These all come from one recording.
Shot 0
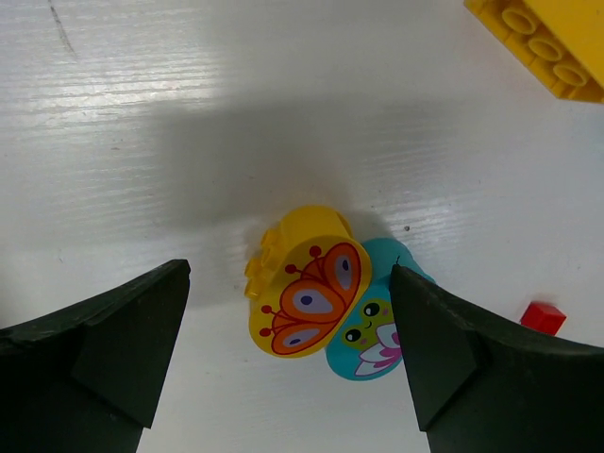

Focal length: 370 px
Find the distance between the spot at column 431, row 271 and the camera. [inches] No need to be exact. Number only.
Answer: 8
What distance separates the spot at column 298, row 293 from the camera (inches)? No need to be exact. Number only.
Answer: 6
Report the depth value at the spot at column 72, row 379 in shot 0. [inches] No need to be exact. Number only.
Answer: 3
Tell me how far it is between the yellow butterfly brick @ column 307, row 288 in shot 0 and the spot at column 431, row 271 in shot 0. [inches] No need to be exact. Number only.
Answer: 3
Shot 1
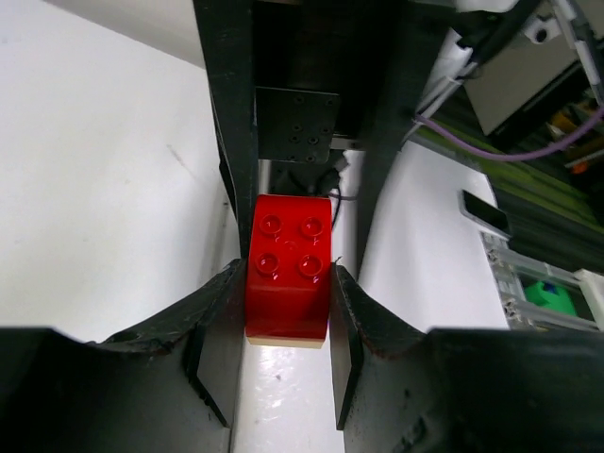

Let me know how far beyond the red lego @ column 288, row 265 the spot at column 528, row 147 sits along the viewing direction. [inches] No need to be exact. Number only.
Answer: 135
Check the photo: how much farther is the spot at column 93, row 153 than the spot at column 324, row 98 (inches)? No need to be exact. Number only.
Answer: 12
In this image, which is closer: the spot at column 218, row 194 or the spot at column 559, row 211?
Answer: spot at column 218, row 194
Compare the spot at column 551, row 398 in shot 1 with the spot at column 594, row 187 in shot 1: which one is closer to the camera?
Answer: spot at column 551, row 398 in shot 1
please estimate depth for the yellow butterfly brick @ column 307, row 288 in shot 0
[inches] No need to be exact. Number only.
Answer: 6
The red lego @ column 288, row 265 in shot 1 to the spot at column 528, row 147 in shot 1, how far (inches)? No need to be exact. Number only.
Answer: 164
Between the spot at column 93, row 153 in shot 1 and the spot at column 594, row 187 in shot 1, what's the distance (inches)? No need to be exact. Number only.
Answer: 175
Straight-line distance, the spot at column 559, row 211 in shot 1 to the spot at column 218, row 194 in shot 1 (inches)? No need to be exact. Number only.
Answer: 141
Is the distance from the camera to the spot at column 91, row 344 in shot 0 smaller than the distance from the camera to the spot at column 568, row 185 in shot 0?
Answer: Yes.
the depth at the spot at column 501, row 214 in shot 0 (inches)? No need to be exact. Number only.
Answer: 7
